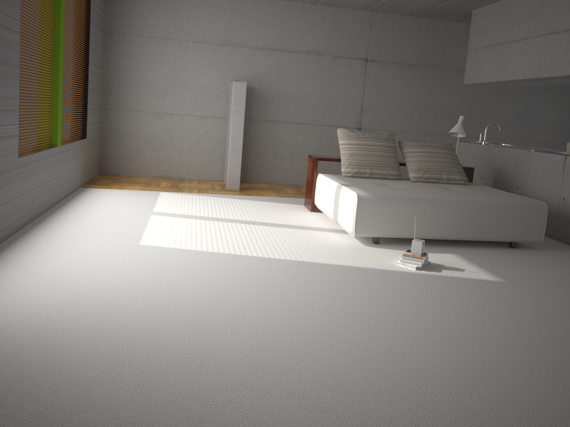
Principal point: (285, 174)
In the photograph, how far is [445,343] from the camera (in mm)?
2820

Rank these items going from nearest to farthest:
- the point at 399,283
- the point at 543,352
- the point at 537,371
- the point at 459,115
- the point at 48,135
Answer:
the point at 537,371, the point at 543,352, the point at 399,283, the point at 48,135, the point at 459,115

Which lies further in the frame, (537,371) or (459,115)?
(459,115)

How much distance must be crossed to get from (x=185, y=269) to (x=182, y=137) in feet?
16.0

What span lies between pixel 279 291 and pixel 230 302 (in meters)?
0.41

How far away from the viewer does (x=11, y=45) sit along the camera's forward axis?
4.02 metres

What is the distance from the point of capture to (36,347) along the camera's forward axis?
2411 mm

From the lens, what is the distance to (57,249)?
399 cm

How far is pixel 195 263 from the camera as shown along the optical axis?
3916 mm

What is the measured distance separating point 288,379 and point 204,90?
21.6ft

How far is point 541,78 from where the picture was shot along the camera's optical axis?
21.0ft

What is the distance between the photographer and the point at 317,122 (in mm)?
8722

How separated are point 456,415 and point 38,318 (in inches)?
87.0

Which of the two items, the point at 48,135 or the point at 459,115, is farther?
the point at 459,115

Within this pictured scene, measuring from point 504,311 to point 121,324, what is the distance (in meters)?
2.52

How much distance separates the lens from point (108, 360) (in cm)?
235

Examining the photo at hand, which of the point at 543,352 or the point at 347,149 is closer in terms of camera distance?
the point at 543,352

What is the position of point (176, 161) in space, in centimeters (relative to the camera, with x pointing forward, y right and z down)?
(837, -185, -22)

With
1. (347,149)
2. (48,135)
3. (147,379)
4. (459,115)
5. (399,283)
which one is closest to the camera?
(147,379)

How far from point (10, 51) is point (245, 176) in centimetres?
498

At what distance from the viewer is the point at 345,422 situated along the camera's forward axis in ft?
6.60

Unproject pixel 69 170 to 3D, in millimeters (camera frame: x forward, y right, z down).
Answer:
(6177, -2701, -47)

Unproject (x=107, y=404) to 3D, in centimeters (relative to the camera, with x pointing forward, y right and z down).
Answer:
(201, -72, 94)
